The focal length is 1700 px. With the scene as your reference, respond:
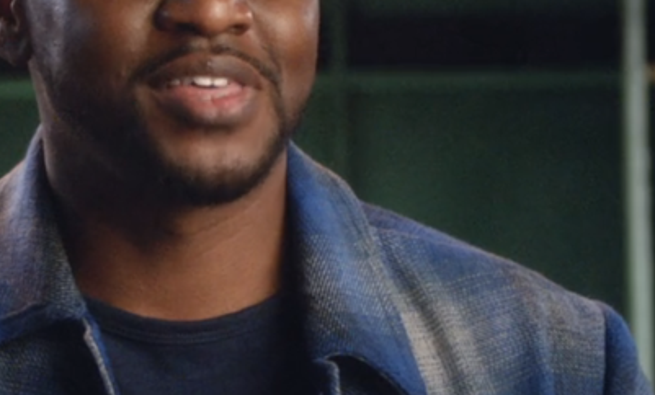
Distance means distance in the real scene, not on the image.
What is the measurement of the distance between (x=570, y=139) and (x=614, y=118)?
101mm

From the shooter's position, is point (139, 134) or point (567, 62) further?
point (567, 62)

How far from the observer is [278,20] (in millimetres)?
1115

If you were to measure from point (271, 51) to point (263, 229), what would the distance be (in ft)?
0.53

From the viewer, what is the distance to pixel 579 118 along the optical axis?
3477 millimetres

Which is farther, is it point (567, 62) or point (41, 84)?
point (567, 62)

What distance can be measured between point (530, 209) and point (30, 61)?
7.65 feet

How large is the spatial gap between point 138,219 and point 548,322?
1.00 feet

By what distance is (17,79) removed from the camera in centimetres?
333

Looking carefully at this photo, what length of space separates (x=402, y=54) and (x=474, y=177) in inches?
11.3

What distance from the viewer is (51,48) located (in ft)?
3.76

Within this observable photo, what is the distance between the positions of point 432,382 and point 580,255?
7.52 ft

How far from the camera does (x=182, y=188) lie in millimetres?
1105

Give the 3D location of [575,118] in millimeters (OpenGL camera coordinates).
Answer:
(497, 159, -3474)

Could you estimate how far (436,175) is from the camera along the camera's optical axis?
3.47 m

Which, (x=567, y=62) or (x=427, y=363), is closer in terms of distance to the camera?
(x=427, y=363)

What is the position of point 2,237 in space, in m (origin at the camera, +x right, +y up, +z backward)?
(-0.23, -0.03, -1.21)

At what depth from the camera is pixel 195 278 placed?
46.6 inches

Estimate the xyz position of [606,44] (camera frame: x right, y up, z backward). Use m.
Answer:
(0.56, 0.31, -3.48)

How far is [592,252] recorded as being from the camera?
11.4ft

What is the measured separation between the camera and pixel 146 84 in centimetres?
109
